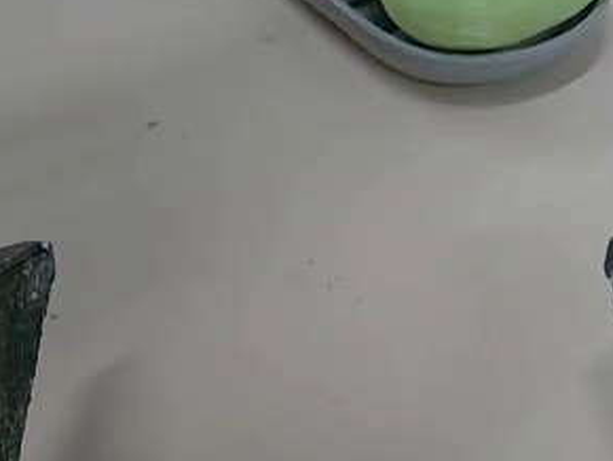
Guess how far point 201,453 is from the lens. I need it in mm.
115 mm
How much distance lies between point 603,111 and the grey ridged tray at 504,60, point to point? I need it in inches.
0.8 in
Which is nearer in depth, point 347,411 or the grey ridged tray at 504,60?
Point 347,411
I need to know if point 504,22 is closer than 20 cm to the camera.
Yes
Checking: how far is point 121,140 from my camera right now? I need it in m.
0.160 m
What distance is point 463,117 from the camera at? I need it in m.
0.162 m
